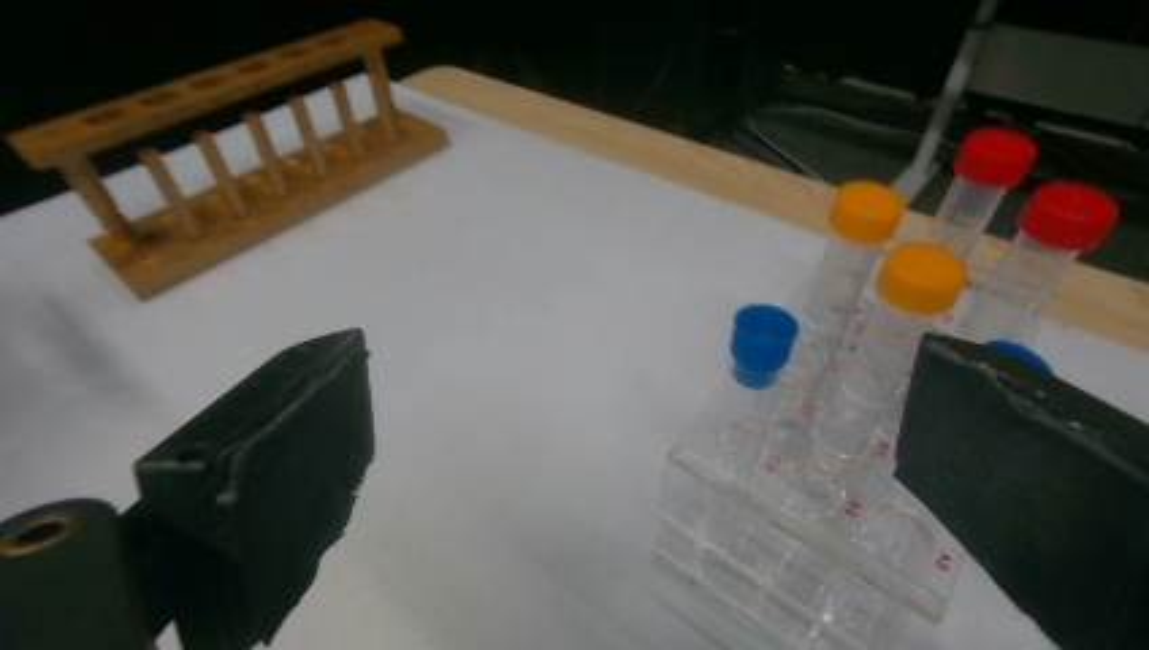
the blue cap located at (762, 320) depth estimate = 15.3 cm
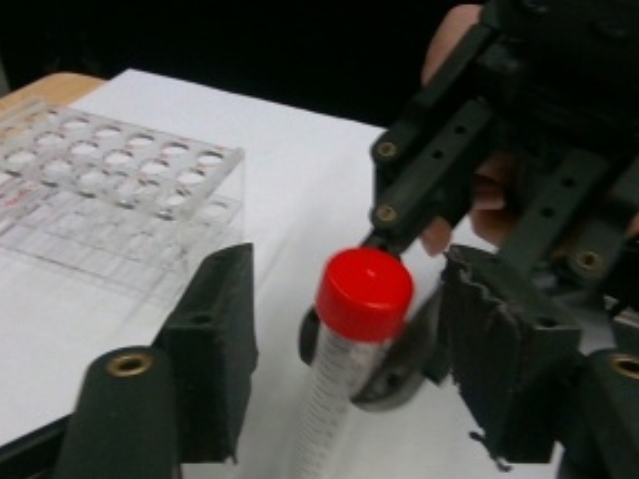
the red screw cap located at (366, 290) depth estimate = 10.4 cm
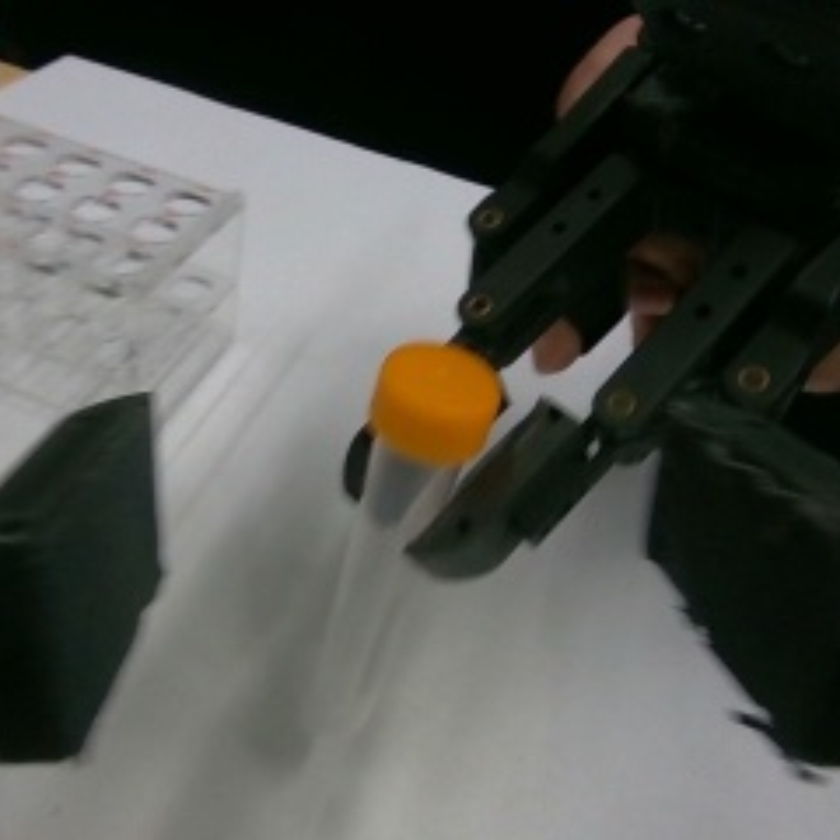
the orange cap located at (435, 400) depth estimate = 12.6 cm
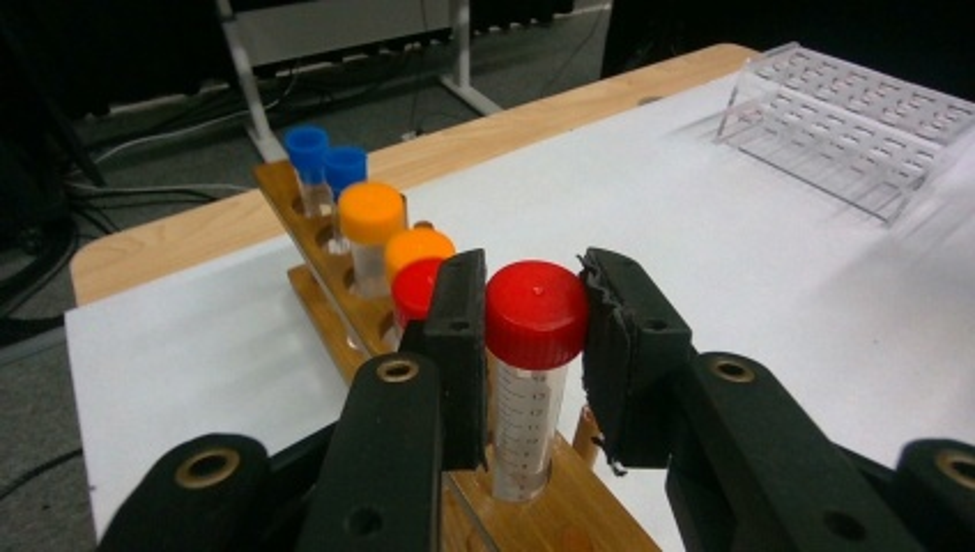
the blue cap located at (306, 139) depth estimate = 20.3 cm
